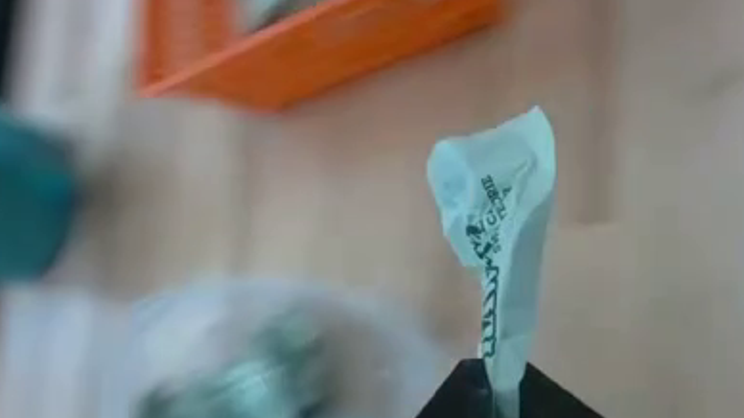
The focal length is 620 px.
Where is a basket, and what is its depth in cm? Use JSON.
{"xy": [411, 8], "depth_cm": 21.4}
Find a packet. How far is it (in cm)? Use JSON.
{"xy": [488, 167], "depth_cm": 10.5}
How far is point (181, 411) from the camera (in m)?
0.24
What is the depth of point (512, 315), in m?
0.10
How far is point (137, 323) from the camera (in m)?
0.31
